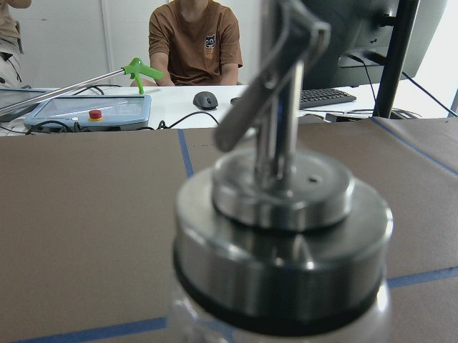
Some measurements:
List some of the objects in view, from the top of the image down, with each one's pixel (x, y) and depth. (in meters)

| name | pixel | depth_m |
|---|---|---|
| black computer monitor | [358, 30] | 0.749 |
| green reacher grabber | [137, 68] | 1.084 |
| black keyboard | [311, 98] | 1.139 |
| black computer mouse | [205, 101] | 1.036 |
| red push button | [94, 114] | 0.813 |
| glass bottle with metal lid | [275, 242] | 0.147 |

